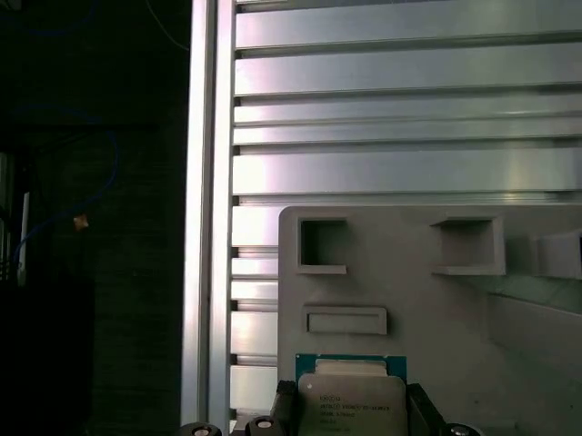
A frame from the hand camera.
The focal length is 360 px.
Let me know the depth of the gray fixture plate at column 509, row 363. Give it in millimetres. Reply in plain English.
It's 256 mm away.

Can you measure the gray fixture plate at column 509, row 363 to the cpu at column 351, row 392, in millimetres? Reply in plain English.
181 mm

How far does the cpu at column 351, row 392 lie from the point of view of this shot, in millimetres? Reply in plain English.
It's roughly 139 mm from the lens.

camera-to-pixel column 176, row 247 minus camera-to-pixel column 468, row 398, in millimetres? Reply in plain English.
About 954 mm further away.

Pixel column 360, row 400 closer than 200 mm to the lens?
Yes.

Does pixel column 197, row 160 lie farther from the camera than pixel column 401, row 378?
Yes.

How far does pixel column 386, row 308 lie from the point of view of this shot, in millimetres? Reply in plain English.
Somewhere near 259 mm.

